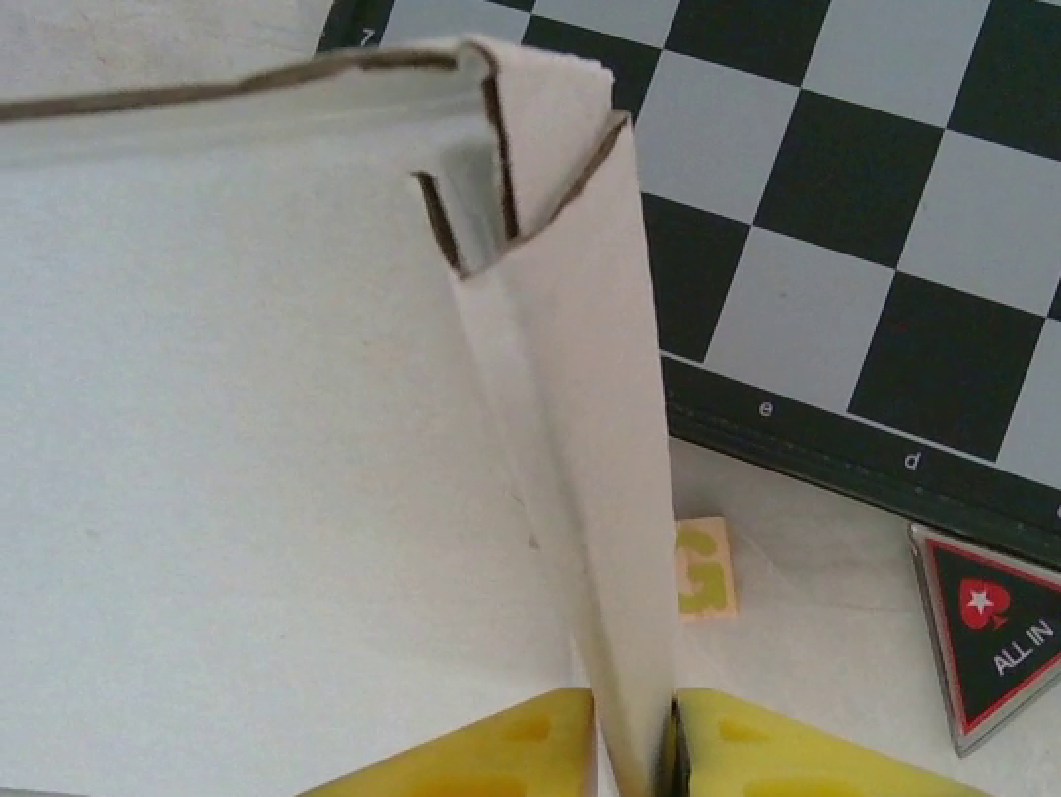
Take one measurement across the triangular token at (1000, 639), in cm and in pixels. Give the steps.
Physical span ≈ 5.8 cm
Endpoints: (962, 753), (1024, 570)
Span in pixels = √((1024 − 962)² + (753 − 570)²) = 193 px
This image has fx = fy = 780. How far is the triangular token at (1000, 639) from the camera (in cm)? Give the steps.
Distance = focal length × physical span / span in pixels = 780 × 5.8 / 193 = 23.4 cm
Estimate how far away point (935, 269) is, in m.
0.202
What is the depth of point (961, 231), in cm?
20.1
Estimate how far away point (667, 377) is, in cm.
20.9
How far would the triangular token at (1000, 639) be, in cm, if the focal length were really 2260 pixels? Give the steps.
Distance = focal length × physical span / span in pixels = 2260 × 5.8 / 193 = 67.9 cm
